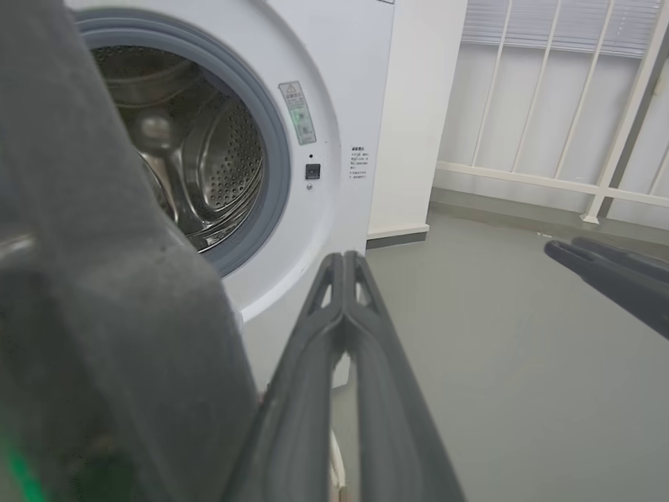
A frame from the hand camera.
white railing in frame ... Yes
